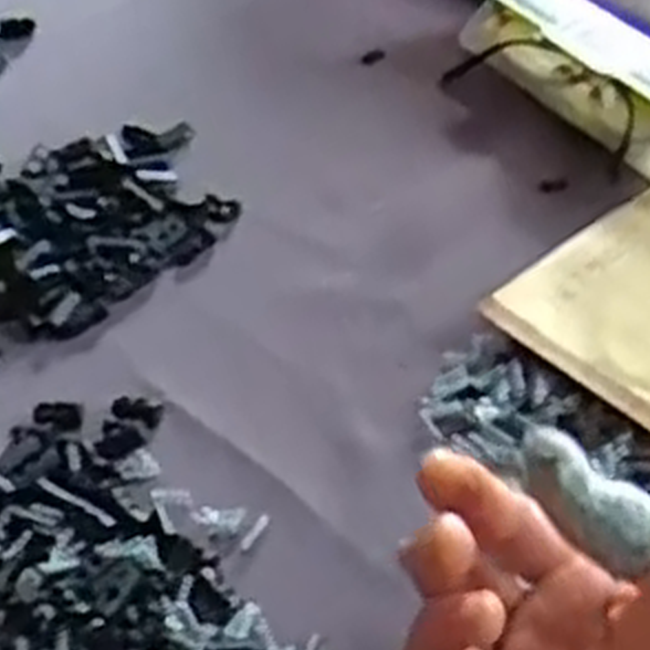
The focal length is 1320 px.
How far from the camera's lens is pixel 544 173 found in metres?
0.57

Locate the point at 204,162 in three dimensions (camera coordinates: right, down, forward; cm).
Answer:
(-5.3, -7.2, 59.7)

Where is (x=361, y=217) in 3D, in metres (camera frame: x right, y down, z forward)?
(0.016, -0.046, 0.572)

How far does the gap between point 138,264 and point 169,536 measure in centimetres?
14.0

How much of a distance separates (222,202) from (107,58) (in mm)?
129

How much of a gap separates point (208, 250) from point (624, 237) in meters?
0.17

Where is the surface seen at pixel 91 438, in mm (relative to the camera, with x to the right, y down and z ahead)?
(-85, 42, 494)

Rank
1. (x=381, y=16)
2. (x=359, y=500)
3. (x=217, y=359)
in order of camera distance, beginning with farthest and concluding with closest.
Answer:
(x=381, y=16) → (x=217, y=359) → (x=359, y=500)

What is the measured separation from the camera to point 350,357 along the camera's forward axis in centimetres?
51.7

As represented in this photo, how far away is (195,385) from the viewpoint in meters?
0.51

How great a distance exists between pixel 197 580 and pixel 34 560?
0.06m

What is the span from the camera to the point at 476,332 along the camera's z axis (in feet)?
1.67

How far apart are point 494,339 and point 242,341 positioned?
10.0 cm

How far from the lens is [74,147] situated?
0.61 m

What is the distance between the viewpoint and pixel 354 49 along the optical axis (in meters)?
0.65

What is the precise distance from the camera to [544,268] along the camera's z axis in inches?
20.54

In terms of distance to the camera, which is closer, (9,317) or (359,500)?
(359,500)

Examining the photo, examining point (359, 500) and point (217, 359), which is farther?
point (217, 359)

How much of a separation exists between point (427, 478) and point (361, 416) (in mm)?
119

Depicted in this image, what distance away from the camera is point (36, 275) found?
547mm

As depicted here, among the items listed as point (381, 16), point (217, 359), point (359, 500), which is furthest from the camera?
point (381, 16)

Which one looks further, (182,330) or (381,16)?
(381,16)

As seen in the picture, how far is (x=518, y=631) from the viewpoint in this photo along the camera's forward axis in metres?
0.38
